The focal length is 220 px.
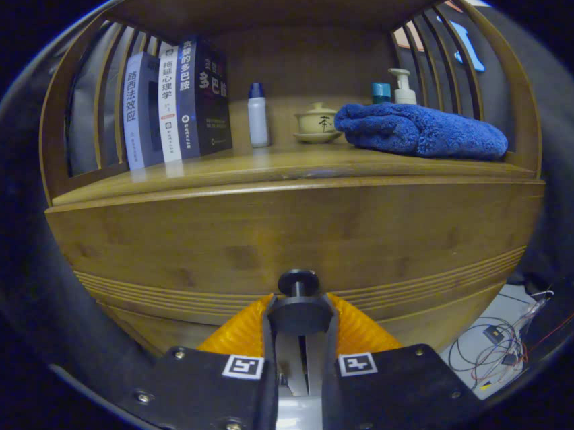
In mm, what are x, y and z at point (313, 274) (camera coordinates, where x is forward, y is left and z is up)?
(138, -17, -44)

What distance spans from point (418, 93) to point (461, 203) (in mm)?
358

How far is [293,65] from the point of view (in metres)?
0.371

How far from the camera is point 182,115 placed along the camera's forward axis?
10.97 inches

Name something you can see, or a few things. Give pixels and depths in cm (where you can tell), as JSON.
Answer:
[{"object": "teal-capped jar", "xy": [380, 91], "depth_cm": 32.1}, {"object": "folded blue towel", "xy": [420, 130], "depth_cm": 13.9}, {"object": "lidded tea cup", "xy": [316, 123], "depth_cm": 32.2}, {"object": "countertop", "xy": [282, 163]}, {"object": "white bottle", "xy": [258, 116], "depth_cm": 33.4}]

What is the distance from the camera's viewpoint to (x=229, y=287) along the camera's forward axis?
0.145 metres

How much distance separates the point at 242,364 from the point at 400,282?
0.439ft

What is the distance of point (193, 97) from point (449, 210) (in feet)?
1.166

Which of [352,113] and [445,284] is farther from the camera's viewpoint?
[352,113]

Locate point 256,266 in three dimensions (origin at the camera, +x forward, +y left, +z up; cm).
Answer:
(13.7, 2.0, -3.8)

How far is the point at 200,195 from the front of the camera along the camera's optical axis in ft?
0.394

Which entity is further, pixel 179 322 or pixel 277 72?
pixel 277 72

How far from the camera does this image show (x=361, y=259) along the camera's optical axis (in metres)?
0.136

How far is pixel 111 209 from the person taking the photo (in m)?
0.125

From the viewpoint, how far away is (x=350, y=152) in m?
0.195

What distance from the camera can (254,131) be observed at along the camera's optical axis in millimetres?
345

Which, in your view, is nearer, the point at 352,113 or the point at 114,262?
the point at 114,262

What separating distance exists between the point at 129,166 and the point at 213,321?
30.5 cm
